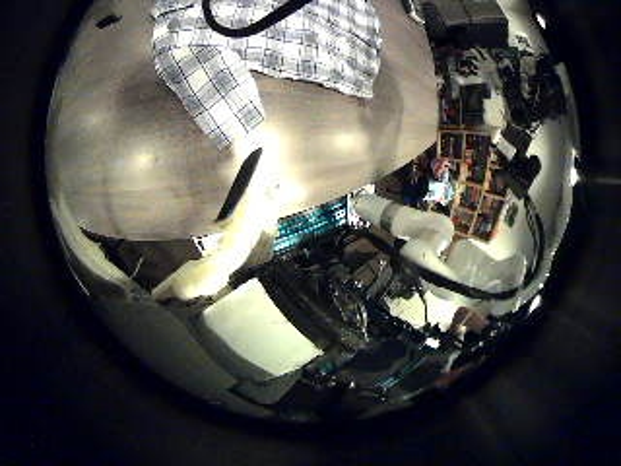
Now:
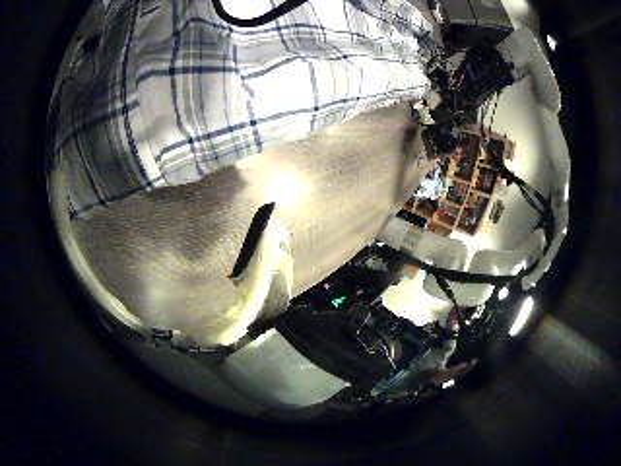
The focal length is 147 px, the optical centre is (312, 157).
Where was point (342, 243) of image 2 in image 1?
[299, 179]
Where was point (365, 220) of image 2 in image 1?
[322, 167]
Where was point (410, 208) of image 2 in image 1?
hidden
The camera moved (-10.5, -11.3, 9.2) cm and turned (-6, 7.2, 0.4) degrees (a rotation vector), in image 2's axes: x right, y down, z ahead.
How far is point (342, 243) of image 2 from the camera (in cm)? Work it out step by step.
Match in image 1: (299, 179)
Lens distortion: too large to triangulate
Depth by eye: about 19.4 cm
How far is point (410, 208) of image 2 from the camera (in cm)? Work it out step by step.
Match in image 1: hidden, so can't triangulate
Depth by eye: about 211.9 cm
